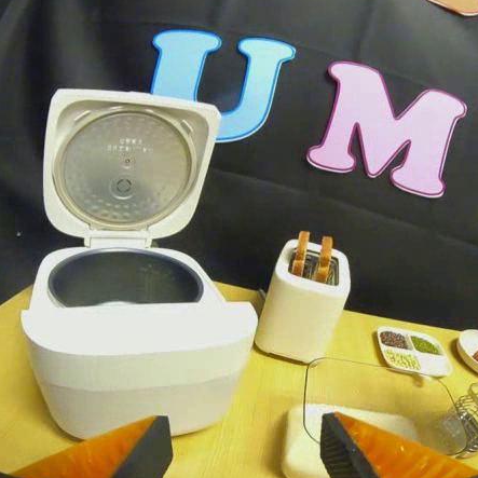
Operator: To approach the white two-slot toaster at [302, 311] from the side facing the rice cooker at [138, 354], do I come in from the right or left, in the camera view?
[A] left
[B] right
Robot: A
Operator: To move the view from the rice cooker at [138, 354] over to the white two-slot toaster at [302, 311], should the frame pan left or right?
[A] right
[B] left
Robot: A
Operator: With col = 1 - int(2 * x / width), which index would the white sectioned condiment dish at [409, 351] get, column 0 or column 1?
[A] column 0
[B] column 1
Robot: A
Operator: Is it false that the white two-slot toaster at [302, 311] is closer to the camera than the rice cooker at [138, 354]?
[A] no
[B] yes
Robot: B
